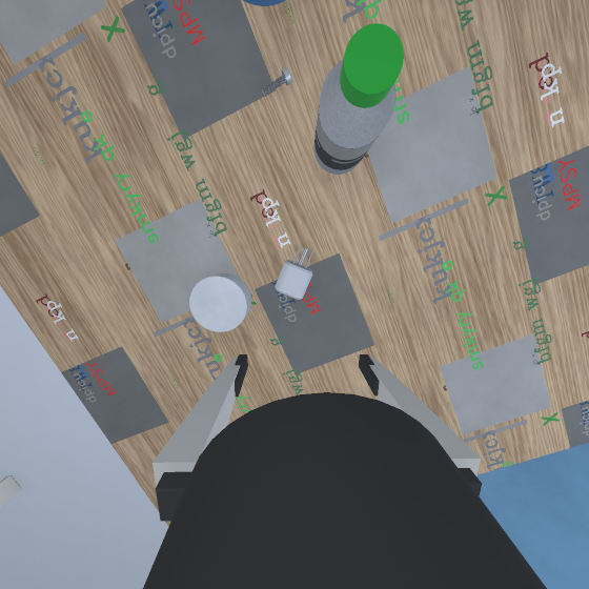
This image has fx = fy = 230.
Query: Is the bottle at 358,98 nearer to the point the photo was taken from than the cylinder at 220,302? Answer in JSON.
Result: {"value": true}
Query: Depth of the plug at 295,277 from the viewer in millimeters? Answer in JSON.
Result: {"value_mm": 221}
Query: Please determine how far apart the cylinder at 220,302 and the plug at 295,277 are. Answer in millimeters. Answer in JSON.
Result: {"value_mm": 83}
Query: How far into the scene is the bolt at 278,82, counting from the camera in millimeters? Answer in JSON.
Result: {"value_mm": 210}
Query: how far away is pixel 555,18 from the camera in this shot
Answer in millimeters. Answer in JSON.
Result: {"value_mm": 200}
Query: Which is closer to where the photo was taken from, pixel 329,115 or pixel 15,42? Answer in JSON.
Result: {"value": "pixel 329,115"}
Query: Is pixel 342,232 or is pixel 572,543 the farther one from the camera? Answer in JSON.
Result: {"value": "pixel 572,543"}
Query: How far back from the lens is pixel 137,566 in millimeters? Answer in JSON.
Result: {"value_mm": 1274}
